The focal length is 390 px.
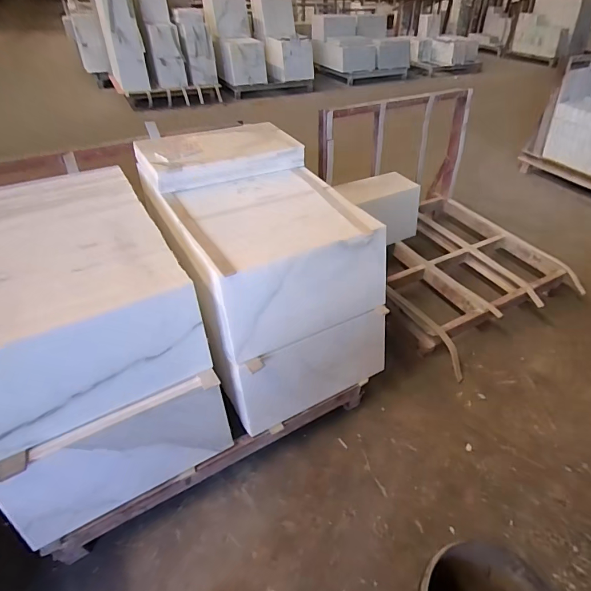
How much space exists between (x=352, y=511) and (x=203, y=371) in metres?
0.773

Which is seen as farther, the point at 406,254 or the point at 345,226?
the point at 406,254

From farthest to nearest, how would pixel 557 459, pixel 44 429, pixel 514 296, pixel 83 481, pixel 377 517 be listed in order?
pixel 514 296, pixel 557 459, pixel 377 517, pixel 83 481, pixel 44 429

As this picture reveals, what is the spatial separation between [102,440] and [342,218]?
40.47 inches

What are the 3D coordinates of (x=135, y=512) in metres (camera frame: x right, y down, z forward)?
(-0.529, 0.718, 1.291)

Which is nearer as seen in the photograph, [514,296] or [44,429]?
[44,429]

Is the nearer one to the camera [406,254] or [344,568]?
[344,568]

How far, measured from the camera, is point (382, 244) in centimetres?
136.1

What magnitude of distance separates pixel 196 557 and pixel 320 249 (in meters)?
1.103

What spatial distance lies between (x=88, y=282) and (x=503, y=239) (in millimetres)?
2506

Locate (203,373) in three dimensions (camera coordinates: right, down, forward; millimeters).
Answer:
(-285, 241, 1202)

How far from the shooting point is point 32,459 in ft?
3.376

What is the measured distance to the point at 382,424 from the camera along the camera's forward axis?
5.500 ft

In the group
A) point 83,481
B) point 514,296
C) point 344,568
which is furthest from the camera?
point 514,296

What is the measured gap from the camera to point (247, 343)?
4.087ft

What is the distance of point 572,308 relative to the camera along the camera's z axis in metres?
2.341

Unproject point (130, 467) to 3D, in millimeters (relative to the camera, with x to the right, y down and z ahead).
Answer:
(-517, 539, 1219)

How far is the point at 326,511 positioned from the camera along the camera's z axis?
4.648ft

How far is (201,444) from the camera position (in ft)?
4.248

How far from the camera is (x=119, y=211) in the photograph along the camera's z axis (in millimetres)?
1203

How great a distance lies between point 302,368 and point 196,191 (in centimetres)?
75.1

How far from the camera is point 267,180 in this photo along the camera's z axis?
1.561 meters

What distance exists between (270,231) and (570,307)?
2.045 metres
